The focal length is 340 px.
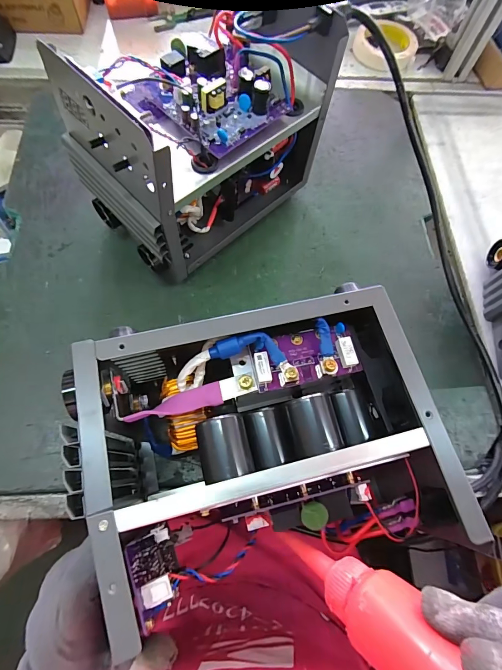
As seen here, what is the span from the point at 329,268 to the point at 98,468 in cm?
34.7

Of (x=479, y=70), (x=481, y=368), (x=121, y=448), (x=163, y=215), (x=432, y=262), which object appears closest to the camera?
(x=163, y=215)

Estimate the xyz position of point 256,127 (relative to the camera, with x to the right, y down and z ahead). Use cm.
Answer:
(0.5, -19.9, 32.8)

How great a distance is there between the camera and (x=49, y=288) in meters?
0.41

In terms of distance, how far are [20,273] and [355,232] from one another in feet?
1.41

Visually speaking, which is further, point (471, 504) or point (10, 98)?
point (10, 98)

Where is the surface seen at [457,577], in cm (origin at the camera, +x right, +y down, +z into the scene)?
(51.8, 60.6, 85.3)

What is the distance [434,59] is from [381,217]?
14.20 inches

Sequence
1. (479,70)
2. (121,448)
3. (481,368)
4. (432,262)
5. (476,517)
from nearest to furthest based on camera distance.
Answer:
(476,517), (121,448), (481,368), (432,262), (479,70)

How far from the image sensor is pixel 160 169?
263 mm

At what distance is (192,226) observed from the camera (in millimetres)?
399

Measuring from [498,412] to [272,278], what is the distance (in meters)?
0.30

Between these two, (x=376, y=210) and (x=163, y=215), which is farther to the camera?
(x=376, y=210)

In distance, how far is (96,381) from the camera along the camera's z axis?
22.6 centimetres

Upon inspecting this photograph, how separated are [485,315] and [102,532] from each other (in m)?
0.47

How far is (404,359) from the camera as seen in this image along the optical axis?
0.24 metres

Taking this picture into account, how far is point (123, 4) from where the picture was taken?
585 millimetres

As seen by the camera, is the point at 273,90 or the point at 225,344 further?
the point at 273,90

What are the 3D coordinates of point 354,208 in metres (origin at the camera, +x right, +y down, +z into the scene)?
(0.146, -0.178, 0.481)

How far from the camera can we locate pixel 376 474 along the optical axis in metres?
0.35

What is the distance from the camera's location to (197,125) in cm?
31.5

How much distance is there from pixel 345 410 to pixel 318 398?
0.096 ft

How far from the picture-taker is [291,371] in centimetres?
24.5
